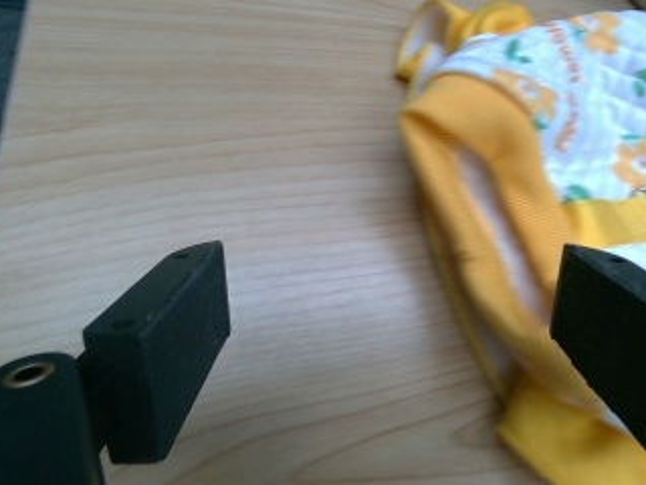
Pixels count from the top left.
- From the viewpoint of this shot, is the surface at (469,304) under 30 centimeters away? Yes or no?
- Yes.
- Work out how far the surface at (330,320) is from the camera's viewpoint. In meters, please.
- Roughly 0.149 meters.
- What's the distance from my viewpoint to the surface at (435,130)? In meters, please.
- Roughly 0.155 meters.
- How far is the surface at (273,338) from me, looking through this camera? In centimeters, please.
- Roughly 14.3 centimeters.
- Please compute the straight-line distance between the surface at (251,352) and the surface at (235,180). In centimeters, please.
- Roughly 6.6 centimeters.
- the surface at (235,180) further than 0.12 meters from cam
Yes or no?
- Yes.
